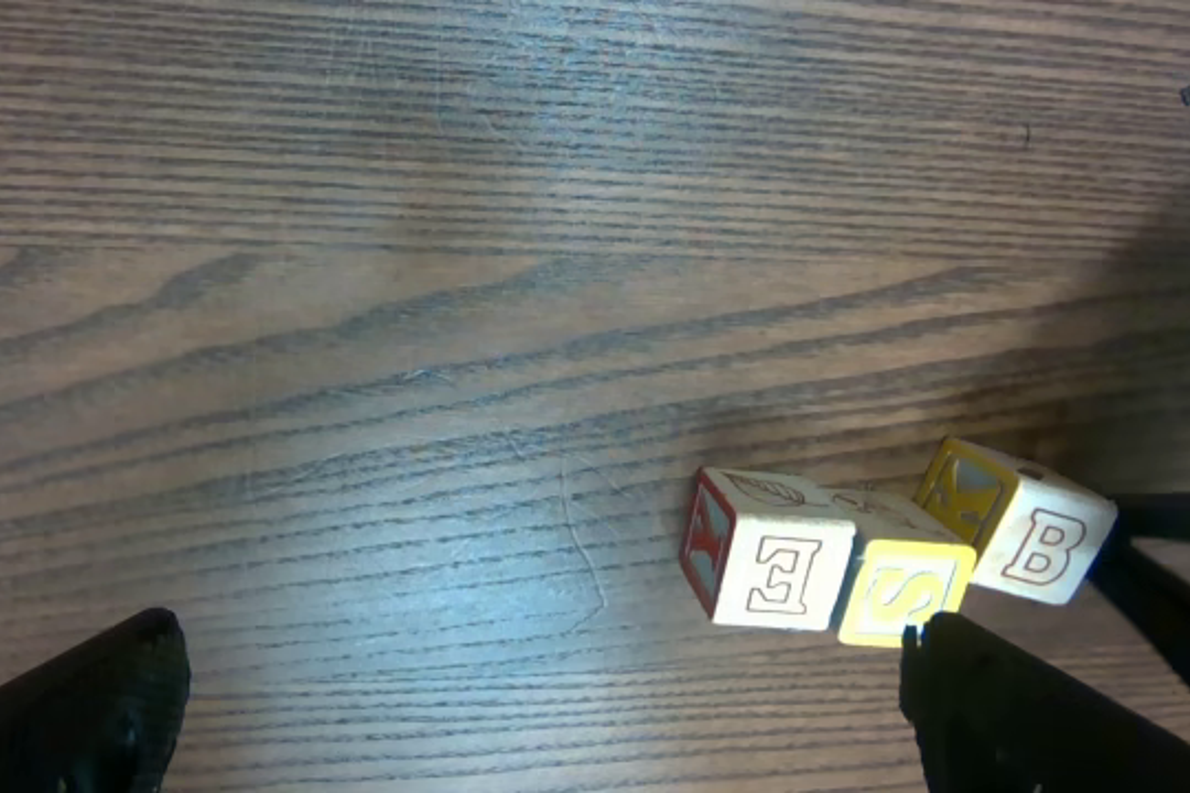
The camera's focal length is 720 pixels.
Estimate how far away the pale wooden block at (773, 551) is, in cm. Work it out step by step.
Real size ~ 4.1 cm
Edge pixels: (684, 543), (847, 558)
Size in the image = sqrt((847 - 684)**2 + (558 - 543)**2) = 164 px
Depth = focal length * real size / size in the image = 720 * 4.1 / 164 = 18.0 cm
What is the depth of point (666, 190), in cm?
17.0
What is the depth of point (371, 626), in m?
0.198
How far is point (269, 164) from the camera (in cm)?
16.0
